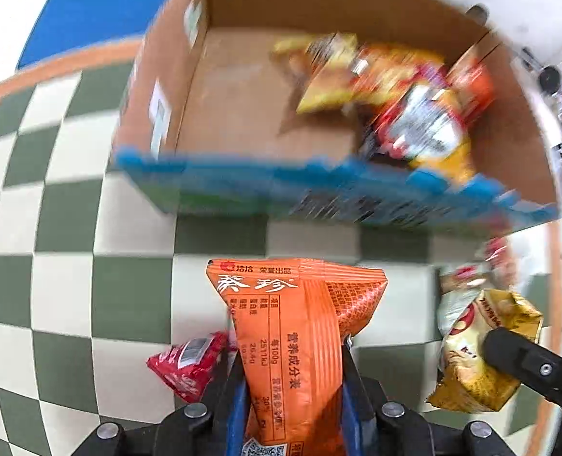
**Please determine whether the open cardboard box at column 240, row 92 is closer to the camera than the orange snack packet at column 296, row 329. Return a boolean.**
false

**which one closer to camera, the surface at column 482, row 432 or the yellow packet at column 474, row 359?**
the surface at column 482, row 432

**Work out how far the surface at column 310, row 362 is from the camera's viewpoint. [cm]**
9.2 cm

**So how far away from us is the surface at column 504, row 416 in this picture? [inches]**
9.2 in

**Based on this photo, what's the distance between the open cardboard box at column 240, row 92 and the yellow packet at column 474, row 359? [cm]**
30.4 cm

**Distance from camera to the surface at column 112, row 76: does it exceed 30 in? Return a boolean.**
false

